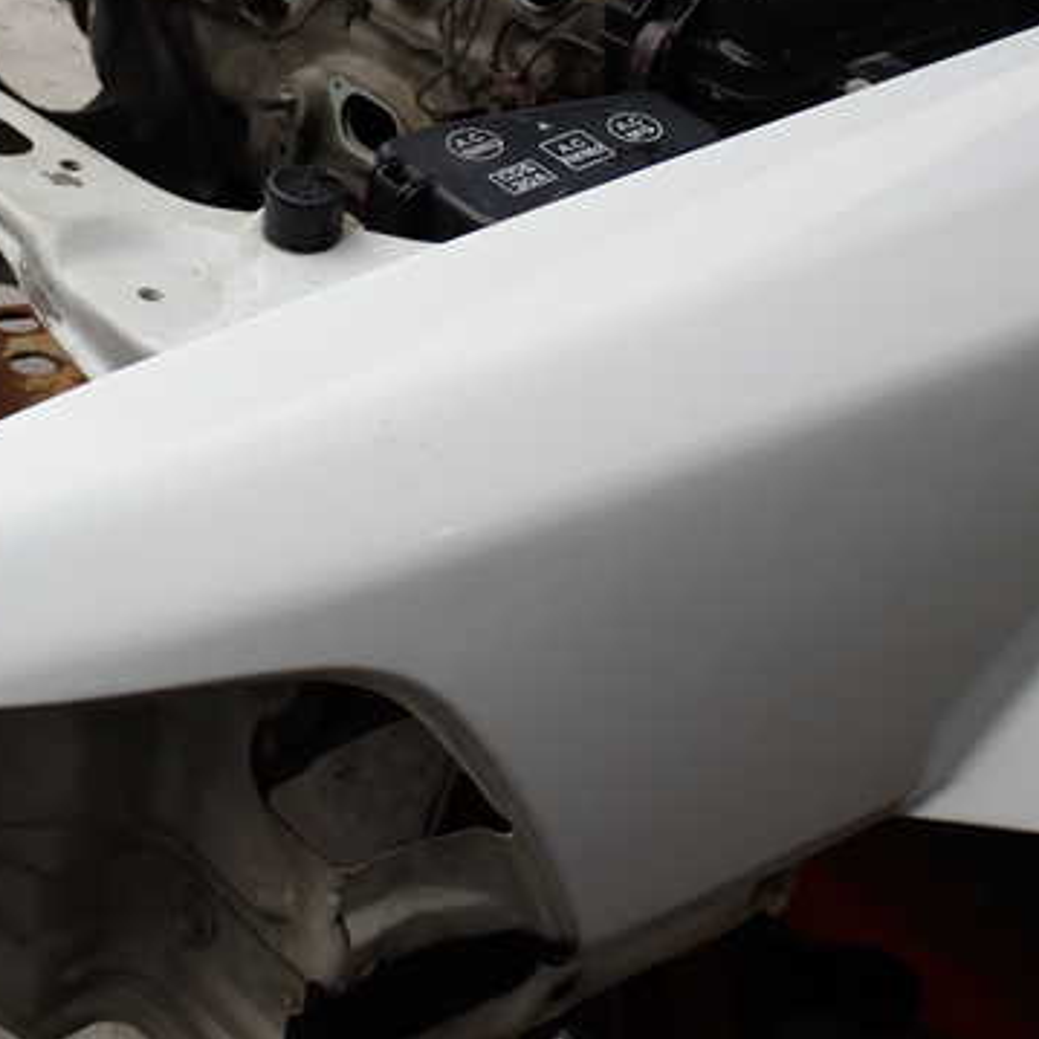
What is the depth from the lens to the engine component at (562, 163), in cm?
97.9
